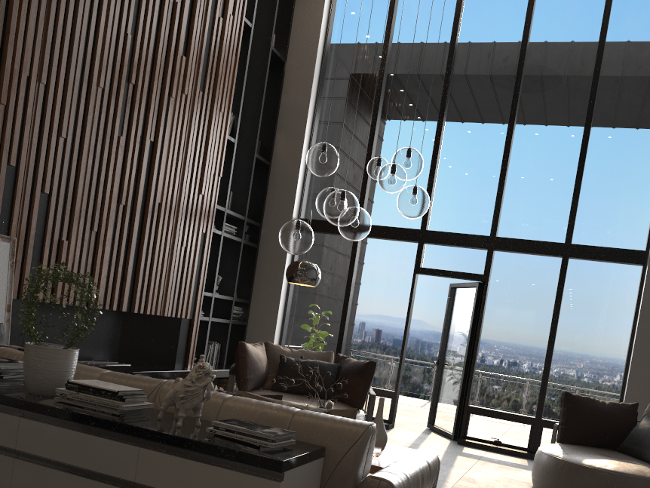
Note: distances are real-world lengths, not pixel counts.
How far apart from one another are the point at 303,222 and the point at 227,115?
3527 mm

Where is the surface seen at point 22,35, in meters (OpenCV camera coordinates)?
(-2.13, -1.44, 4.96)

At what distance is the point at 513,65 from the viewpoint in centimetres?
840

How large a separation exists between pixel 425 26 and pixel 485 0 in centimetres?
77

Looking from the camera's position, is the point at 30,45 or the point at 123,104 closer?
the point at 30,45

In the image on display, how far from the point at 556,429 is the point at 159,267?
13.8 ft

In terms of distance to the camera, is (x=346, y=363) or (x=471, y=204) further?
(x=471, y=204)

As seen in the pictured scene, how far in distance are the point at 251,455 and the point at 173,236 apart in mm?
4908

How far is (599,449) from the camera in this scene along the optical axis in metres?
5.90

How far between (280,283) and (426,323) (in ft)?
58.6

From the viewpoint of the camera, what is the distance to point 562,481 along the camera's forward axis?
17.1 feet

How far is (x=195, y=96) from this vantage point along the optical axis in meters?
7.00

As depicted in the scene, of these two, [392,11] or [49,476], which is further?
[392,11]

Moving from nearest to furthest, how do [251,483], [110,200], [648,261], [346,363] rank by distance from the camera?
[251,483] → [110,200] → [346,363] → [648,261]

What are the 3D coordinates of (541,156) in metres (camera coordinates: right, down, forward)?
(2.57, -1.01, 8.09)

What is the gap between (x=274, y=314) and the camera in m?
8.68

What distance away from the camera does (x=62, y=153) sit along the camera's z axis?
5388mm

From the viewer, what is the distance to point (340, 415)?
2743 mm

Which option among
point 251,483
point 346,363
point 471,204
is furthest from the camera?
point 471,204

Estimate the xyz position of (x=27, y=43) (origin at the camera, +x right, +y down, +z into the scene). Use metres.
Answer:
(-2.12, -1.41, 5.02)

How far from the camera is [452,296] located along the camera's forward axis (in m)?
8.79

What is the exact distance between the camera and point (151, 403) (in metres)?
2.82

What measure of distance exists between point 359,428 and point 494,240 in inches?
231
